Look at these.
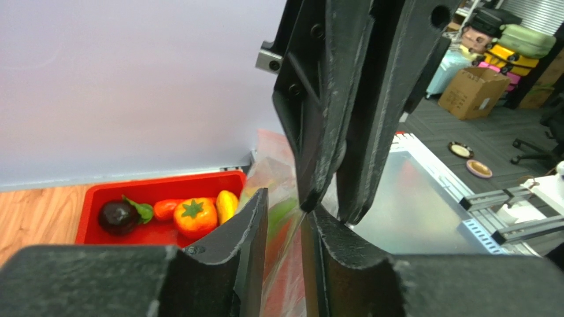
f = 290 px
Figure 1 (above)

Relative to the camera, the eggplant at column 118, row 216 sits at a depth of 51 cm.
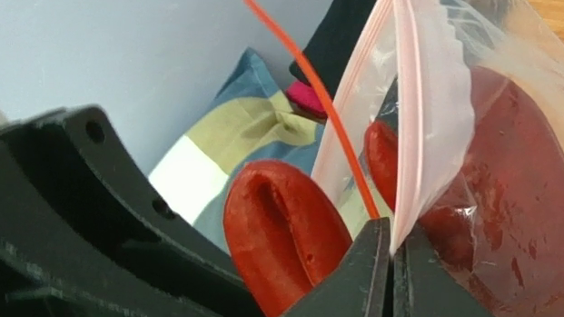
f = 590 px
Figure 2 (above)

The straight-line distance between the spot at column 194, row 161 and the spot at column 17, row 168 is 59 cm.
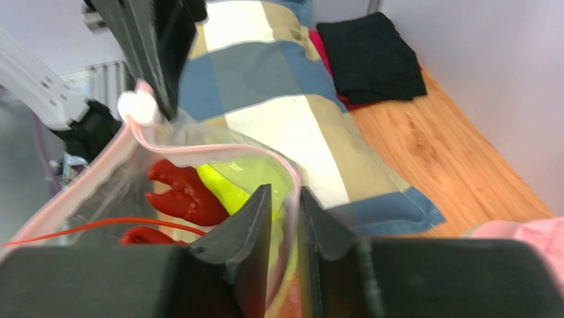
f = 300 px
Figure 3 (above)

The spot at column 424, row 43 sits 76 cm from the camera.
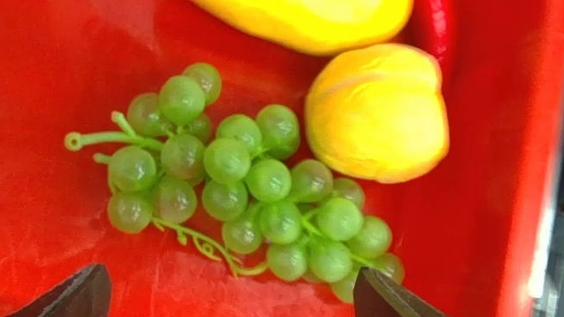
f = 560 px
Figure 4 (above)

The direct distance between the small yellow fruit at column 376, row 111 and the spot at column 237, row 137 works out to 6 cm.
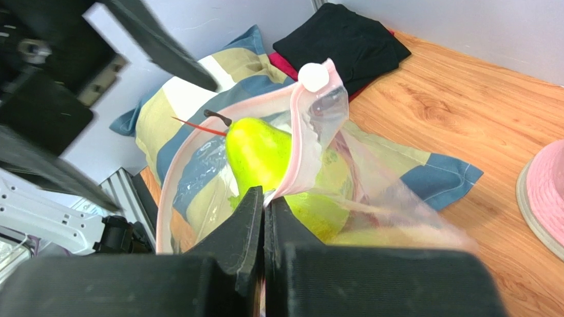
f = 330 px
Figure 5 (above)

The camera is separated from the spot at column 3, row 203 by 45 cm.
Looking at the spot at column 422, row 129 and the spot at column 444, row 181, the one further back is the spot at column 422, row 129.
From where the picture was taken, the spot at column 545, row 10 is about 52 cm away.
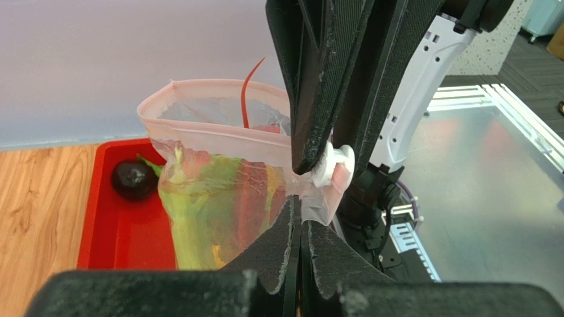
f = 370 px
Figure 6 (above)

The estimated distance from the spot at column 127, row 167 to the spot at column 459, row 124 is 69 cm.
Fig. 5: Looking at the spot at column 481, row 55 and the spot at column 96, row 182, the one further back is the spot at column 96, row 182.
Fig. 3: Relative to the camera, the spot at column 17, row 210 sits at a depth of 56 cm.
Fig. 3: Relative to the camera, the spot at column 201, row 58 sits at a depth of 57 cm.
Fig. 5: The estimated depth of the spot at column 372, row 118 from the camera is 69 cm.
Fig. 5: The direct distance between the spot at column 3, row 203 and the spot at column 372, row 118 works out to 65 cm.
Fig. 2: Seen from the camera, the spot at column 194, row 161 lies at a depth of 75 cm.
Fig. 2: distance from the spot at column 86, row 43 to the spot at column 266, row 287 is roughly 72 cm
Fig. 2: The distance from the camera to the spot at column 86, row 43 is 81 cm.
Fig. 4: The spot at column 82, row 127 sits 25 cm from the camera.
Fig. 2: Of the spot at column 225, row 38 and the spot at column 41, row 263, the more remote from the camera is the spot at column 225, row 38.
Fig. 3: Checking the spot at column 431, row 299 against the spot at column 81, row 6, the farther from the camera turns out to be the spot at column 81, row 6.
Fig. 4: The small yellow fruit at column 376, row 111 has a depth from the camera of 24 cm.
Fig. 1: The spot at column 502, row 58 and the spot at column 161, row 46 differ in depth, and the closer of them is the spot at column 161, row 46.
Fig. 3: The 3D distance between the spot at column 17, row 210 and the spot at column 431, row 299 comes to 74 cm.
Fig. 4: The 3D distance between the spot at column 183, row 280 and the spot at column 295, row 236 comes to 6 cm.
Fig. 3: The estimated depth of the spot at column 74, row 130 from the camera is 49 cm.
